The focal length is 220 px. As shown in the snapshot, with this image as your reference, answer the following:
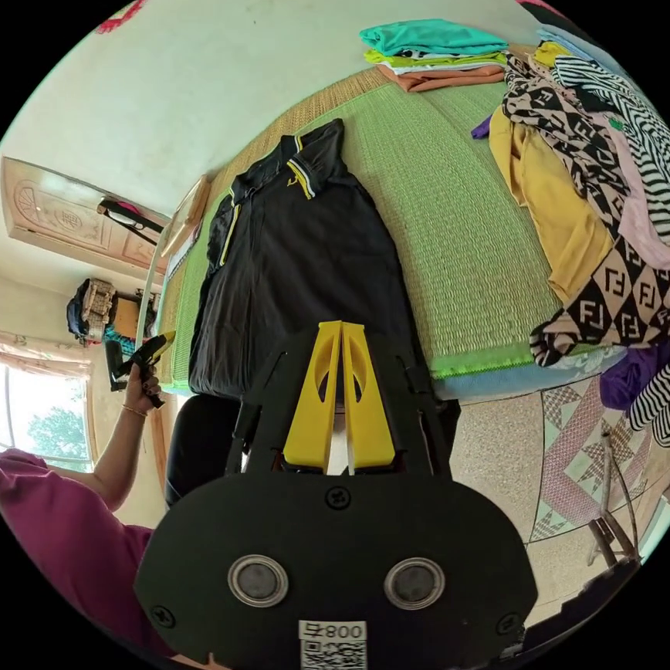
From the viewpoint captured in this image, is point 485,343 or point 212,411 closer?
point 485,343

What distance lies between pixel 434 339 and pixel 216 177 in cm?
110.9

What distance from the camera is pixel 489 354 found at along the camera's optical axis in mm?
164

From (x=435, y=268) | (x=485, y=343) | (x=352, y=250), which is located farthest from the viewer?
(x=352, y=250)

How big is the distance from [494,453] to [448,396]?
0.527 metres

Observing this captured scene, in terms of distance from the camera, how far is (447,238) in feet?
0.678

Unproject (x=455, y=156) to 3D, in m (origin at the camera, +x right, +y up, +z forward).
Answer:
(0.167, 0.246, 0.207)

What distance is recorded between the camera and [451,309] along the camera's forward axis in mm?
192

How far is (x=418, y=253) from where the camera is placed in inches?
8.80

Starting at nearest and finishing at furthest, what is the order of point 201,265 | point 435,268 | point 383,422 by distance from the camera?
1. point 383,422
2. point 435,268
3. point 201,265

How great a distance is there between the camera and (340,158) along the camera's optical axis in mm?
309

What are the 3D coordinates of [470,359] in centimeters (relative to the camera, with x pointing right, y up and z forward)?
(12.3, -2.2, 17.3)

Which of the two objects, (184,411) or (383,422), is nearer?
(383,422)

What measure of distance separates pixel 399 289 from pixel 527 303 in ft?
0.431

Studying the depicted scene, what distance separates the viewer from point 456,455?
541 millimetres

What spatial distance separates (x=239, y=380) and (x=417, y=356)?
11.37 inches

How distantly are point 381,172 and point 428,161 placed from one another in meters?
0.074

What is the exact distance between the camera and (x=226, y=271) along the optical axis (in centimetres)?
46.1

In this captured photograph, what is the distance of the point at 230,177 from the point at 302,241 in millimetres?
639

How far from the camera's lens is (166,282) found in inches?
32.41

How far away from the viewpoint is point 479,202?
0.617 feet

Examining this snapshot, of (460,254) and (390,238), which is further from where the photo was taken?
(390,238)

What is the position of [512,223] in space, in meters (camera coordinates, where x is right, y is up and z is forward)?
(0.191, 0.118, 0.165)
